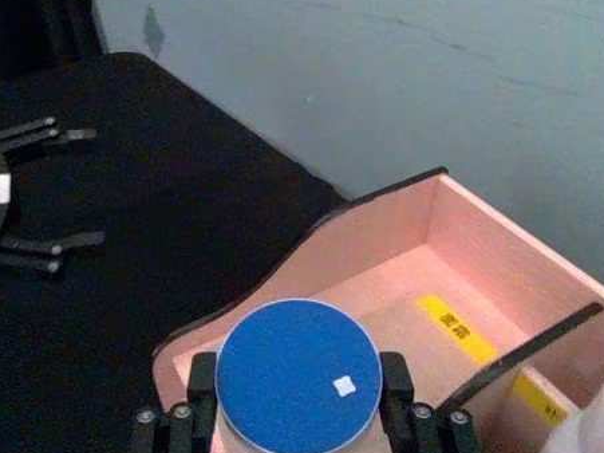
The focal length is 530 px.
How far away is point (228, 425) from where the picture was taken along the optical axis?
0.147 meters

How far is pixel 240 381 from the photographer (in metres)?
0.149

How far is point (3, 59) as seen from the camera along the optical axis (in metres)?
0.783

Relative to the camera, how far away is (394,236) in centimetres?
32.0

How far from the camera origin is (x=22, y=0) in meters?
0.763

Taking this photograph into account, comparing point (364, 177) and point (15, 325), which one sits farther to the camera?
point (364, 177)

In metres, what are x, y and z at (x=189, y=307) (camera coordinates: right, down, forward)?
(-0.088, 0.063, 0.409)

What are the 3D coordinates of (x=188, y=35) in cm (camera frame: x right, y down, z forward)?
(-14.1, -23.7, 63.8)

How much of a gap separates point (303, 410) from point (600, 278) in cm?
26.9

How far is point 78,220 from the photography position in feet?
1.586

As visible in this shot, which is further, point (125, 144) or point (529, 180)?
point (125, 144)

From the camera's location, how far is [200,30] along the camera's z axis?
0.608 m

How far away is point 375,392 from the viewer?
0.149 metres

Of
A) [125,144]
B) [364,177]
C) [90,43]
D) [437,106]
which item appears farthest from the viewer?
[90,43]

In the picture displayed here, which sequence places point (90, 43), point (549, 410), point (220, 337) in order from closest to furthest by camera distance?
1. point (549, 410)
2. point (220, 337)
3. point (90, 43)

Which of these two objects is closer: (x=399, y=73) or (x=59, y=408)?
(x=59, y=408)

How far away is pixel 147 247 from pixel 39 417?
165mm

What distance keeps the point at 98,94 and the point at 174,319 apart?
402mm

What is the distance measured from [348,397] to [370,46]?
1.051ft

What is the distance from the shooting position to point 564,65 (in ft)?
0.972

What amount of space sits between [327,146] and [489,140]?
183mm

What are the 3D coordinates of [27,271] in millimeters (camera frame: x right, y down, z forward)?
(-153, 25, 287)
